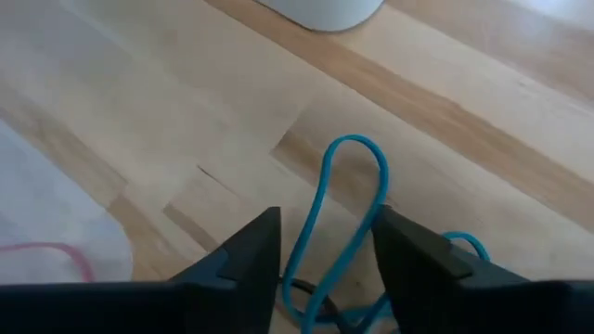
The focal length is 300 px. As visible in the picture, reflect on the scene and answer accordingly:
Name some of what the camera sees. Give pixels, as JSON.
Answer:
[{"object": "thin teal rubber band", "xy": [348, 199]}]

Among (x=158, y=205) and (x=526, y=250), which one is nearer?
(x=526, y=250)

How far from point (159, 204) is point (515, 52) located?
0.535ft

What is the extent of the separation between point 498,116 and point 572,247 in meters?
0.053

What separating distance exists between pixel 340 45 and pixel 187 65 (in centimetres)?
7.2

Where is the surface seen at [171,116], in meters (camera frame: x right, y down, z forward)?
(-0.060, -0.023, 0.137)

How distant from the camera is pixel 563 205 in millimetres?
109

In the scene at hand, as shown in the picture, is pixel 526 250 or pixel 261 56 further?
pixel 261 56

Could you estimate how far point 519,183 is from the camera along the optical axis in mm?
112

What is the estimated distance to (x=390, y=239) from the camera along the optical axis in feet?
0.282

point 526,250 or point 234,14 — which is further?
point 234,14

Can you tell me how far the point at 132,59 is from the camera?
0.147 metres

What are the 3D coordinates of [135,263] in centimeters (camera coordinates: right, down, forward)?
(-6.9, 3.9, 12.2)

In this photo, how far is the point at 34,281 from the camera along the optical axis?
125 mm

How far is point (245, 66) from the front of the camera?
0.138m

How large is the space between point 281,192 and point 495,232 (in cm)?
8.1

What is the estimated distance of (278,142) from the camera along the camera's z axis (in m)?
0.128

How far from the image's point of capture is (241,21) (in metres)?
0.144
